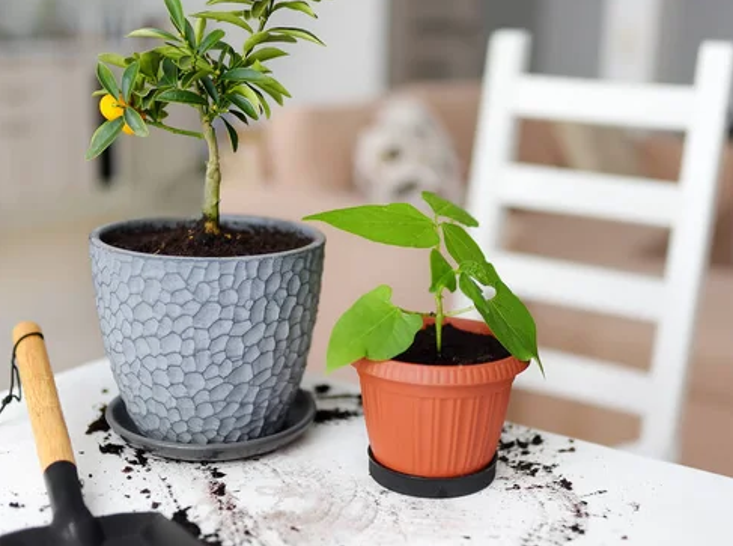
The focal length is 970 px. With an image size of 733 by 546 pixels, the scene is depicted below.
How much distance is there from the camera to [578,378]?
1.29m

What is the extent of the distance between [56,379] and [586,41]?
696 cm

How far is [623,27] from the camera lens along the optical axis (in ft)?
15.4

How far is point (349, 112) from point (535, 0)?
5025mm

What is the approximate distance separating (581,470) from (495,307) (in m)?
0.16

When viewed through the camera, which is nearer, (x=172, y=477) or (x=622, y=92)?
(x=172, y=477)

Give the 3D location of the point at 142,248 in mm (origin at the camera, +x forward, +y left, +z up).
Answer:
(730, 170, 18)

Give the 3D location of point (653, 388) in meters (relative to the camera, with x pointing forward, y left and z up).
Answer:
(1.22, -0.36, -0.15)

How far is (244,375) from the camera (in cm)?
71

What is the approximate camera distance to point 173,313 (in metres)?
0.69

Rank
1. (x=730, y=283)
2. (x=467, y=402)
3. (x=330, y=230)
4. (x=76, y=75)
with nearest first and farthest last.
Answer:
(x=467, y=402) < (x=330, y=230) < (x=730, y=283) < (x=76, y=75)

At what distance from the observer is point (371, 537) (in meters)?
0.63

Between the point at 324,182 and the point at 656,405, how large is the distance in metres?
1.49

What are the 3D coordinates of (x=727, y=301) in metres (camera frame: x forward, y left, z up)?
(2.38, -0.89, -0.07)

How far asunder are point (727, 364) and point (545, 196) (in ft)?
3.12

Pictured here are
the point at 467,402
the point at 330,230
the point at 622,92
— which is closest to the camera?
the point at 467,402

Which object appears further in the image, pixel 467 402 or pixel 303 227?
pixel 303 227

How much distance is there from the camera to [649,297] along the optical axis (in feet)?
4.04

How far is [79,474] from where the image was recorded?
70cm

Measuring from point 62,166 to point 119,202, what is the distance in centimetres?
43

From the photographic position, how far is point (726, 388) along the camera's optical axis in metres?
2.07

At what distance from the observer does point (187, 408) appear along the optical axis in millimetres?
715

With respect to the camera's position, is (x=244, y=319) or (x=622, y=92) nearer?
(x=244, y=319)
